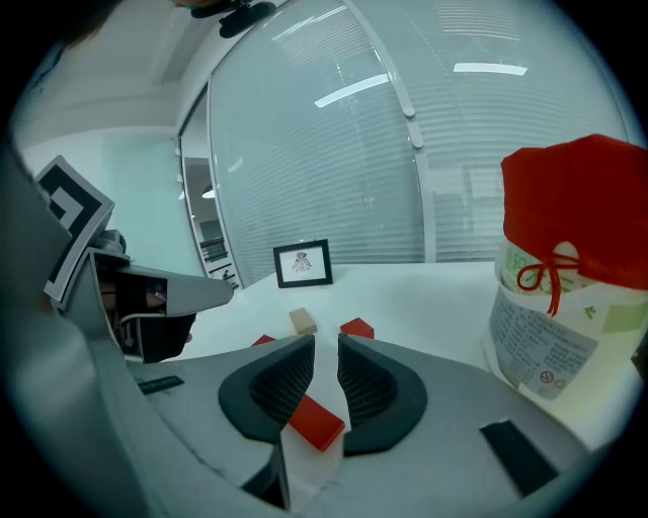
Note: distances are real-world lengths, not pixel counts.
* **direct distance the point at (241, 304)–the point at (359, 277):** 0.300 meters
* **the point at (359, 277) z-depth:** 0.367 meters
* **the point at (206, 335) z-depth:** 0.231 meters
